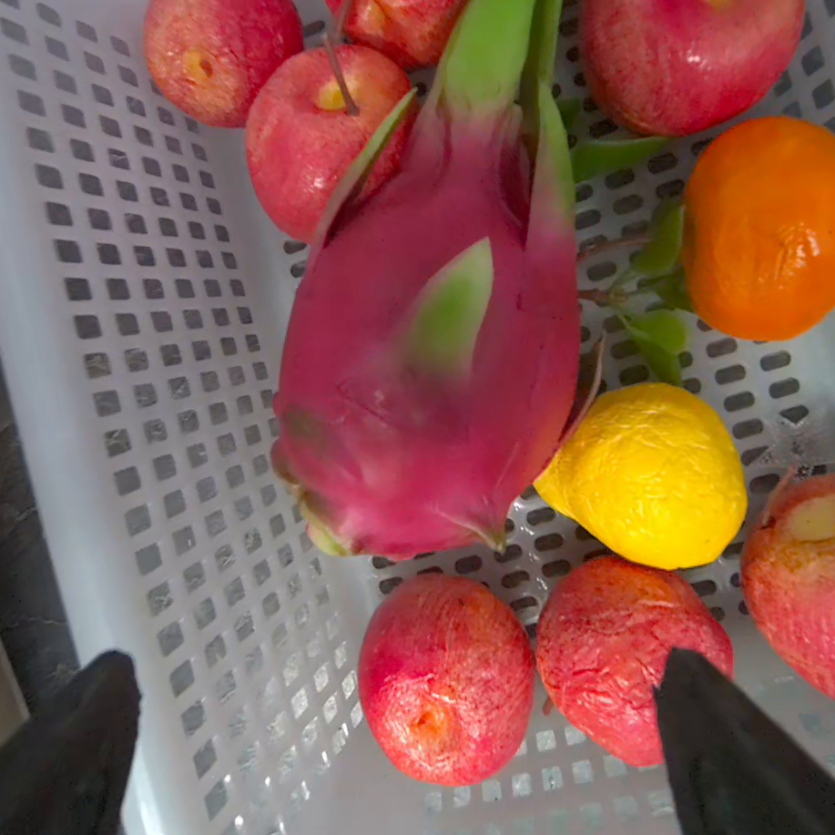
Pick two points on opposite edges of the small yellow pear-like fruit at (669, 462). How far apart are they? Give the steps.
Physical size ≈ 4.9 cm
Edge pixels: (608, 546), (710, 407)
Size in pixels = √((710 - 608)² + (546 - 407)²) = 172 px
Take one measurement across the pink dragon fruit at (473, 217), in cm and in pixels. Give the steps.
Physical size ≈ 6.9 cm
Edge pixels: (329, 215), (574, 220)
Size in pixels = √((574 - 329)² + (220 - 215)²) = 245 px
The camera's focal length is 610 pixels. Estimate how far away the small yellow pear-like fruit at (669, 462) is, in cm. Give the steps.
Distance = focal length × physical size / size in pixels = 610 × 4.9 / 172 = 17.4 cm
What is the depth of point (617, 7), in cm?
18.0
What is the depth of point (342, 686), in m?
0.222
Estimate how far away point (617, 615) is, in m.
0.179
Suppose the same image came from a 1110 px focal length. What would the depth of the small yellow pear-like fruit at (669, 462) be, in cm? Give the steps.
Distance = focal length × physical size / size in pixels = 1110 × 4.9 / 172 = 31.6 cm
